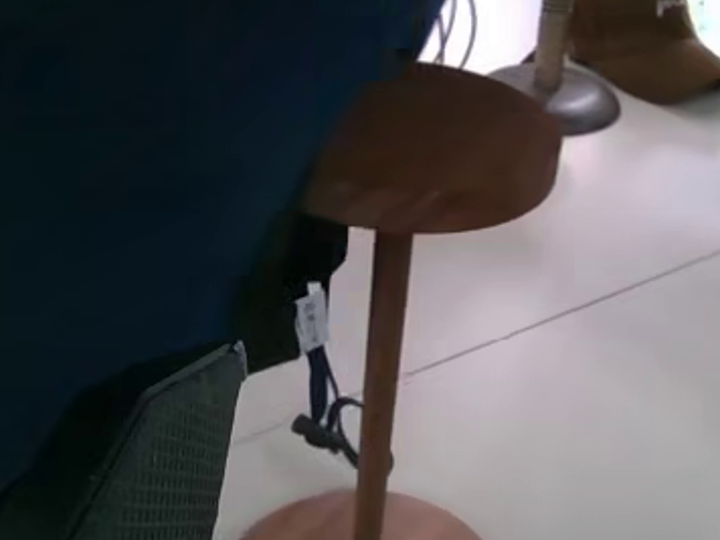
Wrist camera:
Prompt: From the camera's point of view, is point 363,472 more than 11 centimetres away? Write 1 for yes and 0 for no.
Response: 1

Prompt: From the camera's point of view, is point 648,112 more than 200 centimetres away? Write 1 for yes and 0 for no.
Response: 0

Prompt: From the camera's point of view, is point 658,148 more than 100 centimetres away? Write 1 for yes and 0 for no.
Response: 0

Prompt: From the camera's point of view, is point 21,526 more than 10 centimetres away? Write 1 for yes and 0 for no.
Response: 0

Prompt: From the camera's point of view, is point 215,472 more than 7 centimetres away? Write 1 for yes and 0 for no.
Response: 1

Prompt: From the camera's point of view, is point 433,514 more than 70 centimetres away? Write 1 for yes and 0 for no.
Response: 0

